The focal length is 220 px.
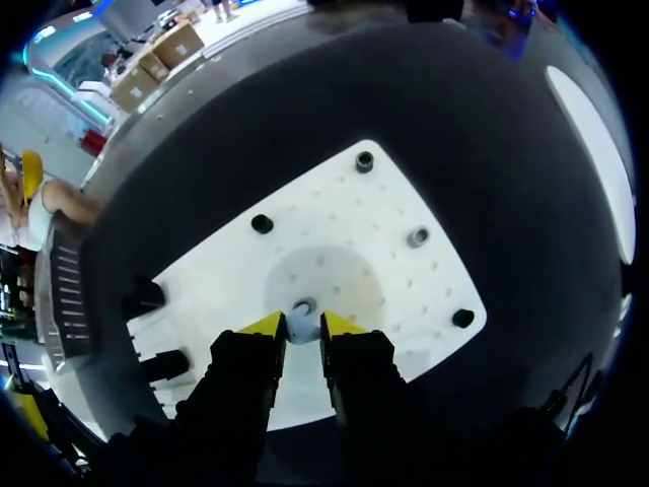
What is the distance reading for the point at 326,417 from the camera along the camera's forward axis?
106mm

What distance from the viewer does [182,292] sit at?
148mm

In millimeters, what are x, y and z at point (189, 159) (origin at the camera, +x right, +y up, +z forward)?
(-128, 81, 189)

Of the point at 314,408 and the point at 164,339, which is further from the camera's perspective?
the point at 164,339

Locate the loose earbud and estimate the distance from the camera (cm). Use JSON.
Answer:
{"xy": [302, 323], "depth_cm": 9.6}

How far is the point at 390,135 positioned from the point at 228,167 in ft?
0.454

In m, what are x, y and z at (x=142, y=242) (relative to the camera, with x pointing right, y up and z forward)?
(-0.181, -0.007, 0.179)

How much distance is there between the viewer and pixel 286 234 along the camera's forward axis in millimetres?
140

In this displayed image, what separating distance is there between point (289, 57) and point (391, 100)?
0.154 metres

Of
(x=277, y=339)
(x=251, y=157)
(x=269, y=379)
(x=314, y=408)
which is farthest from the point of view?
(x=251, y=157)

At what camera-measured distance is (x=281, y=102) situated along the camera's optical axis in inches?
7.07

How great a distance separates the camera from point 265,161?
0.165 meters

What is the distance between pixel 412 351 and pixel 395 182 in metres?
0.109

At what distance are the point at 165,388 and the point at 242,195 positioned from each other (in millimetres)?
201

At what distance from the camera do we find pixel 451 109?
0.141 metres

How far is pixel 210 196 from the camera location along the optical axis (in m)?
0.169

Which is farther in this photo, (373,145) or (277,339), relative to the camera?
(373,145)

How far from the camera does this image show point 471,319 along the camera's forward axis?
0.312ft
